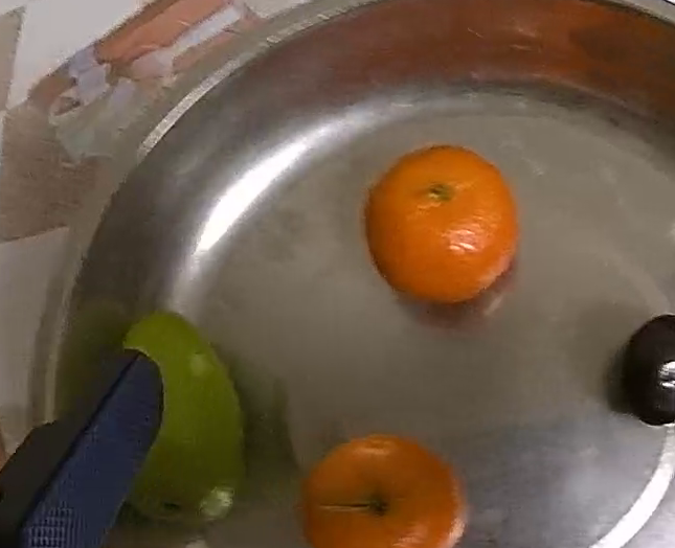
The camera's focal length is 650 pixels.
- In this picture, how far from the camera is the spot at pixel (279, 435)? Measure in cm. Leave out the unit.
= 17.8
- distance from camera to the spot at pixel (275, 65)? Measure in cm. Leave out the unit.
= 18.4
- Which has the larger distance to the camera, the spot at pixel (207, 78) or the spot at pixel (232, 21)?
= spot at pixel (232, 21)
- I want to know how far the spot at pixel (114, 193) is from the camera. Measure in cm. Leave out the unit.
= 17.8
